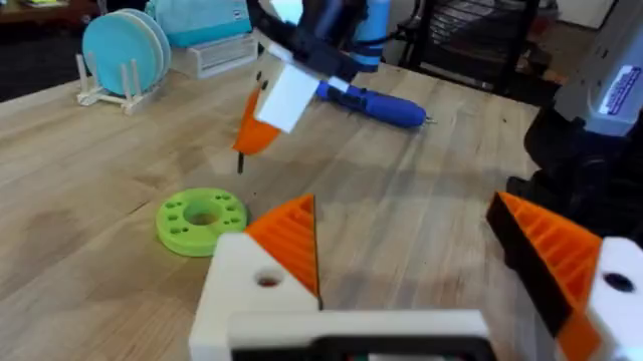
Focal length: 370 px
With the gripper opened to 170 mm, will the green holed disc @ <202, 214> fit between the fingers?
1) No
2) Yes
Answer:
2
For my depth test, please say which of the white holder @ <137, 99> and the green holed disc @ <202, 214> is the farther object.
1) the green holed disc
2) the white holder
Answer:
2
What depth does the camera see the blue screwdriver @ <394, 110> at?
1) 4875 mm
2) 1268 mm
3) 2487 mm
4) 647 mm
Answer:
4
